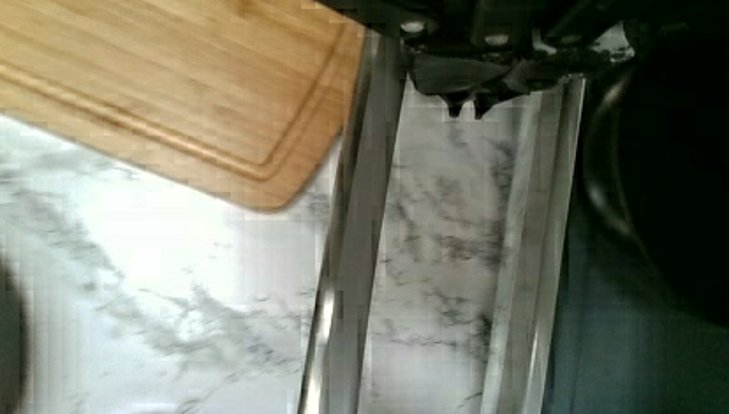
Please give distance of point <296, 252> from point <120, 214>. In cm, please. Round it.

10cm

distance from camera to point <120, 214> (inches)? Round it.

12in

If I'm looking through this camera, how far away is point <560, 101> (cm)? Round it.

31cm

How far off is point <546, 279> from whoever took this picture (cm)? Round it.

30cm

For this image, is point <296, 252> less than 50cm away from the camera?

yes

